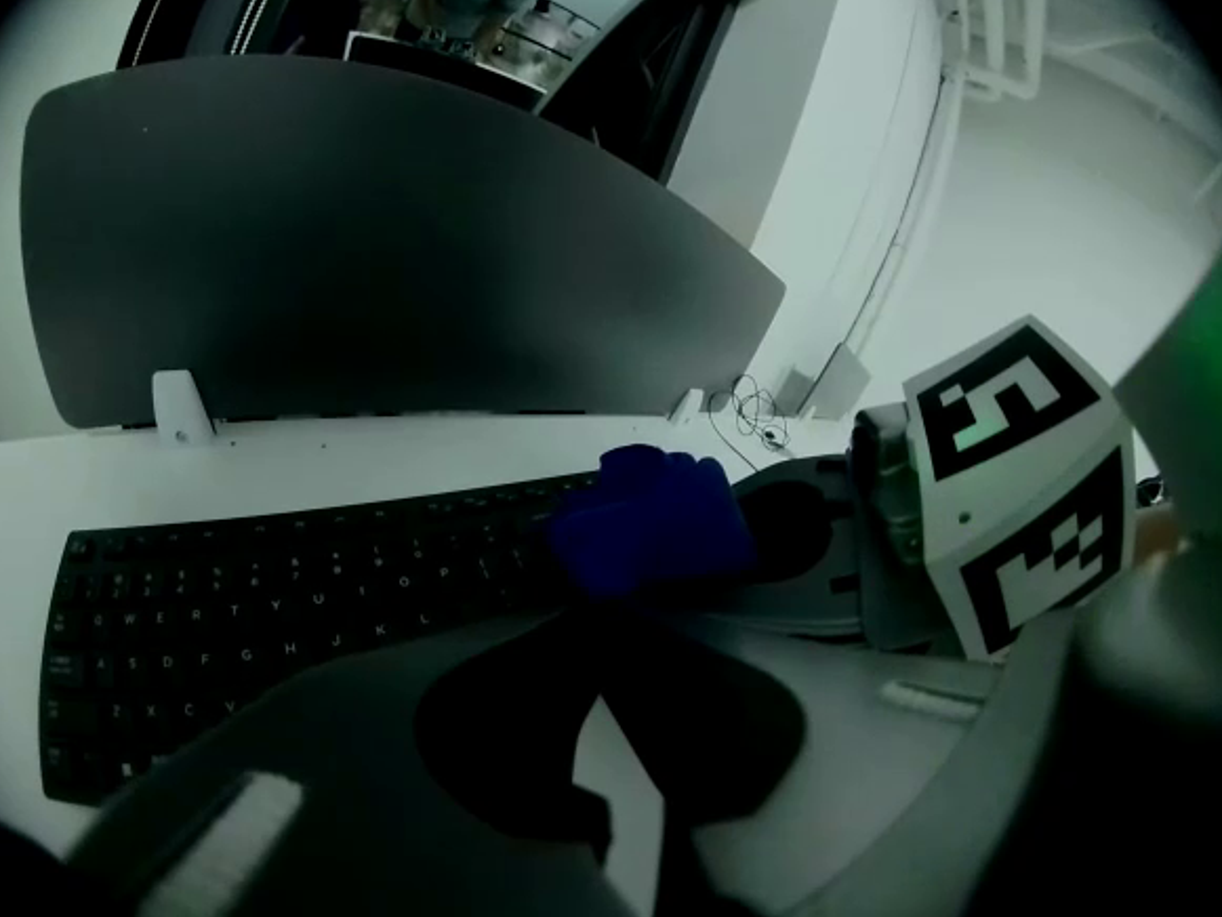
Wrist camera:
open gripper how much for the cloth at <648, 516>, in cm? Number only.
7.9

